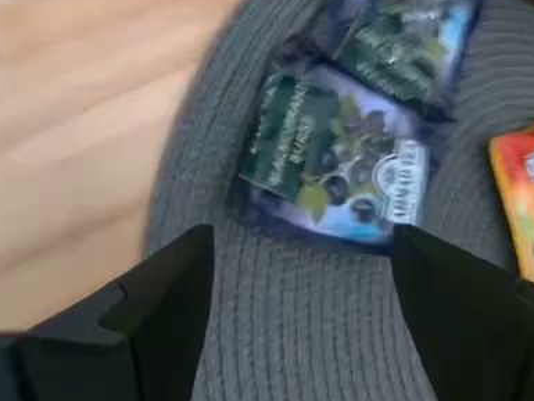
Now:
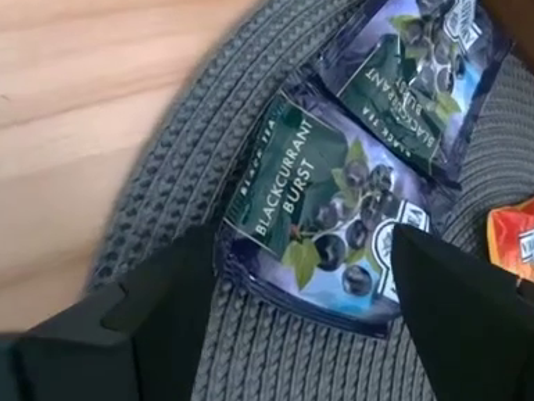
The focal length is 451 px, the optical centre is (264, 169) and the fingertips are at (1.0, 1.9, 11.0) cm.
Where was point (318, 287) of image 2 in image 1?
[331, 220]
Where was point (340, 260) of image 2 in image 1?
[346, 195]
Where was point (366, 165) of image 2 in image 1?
[359, 114]
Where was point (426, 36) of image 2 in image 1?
out of view
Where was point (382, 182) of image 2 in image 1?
[375, 126]
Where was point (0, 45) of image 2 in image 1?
[67, 50]
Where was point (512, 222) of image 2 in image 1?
[517, 146]
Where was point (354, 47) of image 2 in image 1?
[343, 12]
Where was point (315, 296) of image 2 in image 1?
[330, 228]
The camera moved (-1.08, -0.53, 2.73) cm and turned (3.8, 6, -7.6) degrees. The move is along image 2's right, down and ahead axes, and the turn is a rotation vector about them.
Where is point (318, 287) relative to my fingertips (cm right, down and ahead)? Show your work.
In image 1: (331, 220)
Lens distortion: small
Without the rotation = (331, 220) rotated by (-3.8, -6, 7.6) degrees = (275, 255)
Shift in x = 275 - 318 = -43 px
Pixels from centre = 275 - 264 = 11 px
Depth = (focal length * move right - pixels from centre * move ahead) / shift = (451 * (-1.08) - 11 * 2.73) / (-43) = (-487.08 - 30.03) / (-43) = -517.11 / (-43) = 12.0 cm
Right of the camera = (x - centre x) * depth / focal length = (318 - 264) * 12.0 / 451 = 1.4 cm
Down from the camera = (y - centre y) * depth / focal length = (287 - 169) * 12.0 / 451 = 3.1 cm
From the fingertips = (right, down, depth) - fingertips = (1.4, 3.1, 12.0) - (1.0, 1.9, 11.0) = (0.4, 1.2, 1.0) cm
Would closing now pinch that exact spot? maybe
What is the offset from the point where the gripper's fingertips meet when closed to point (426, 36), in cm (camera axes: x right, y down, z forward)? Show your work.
In image 1: out of view, so can't triangulate
Depth ~ 14.9 cm
Right of the camera = (x - centre x) * depth / focal length = (426 - 264) * 14.9 / 451 = 5.4 cm
Down from the camera = (y - centre y) * depth / focal length = (36 - 169) * 14.9 / 451 = -4.4 cm
From the fingertips = (right, down, depth) - fingertips = (5.4, -4.4, 14.9) - (1.0, 1.9, 11.0) = (4.4, -6.3, 3.9) cm
Would closing now pinch that exact spot? no
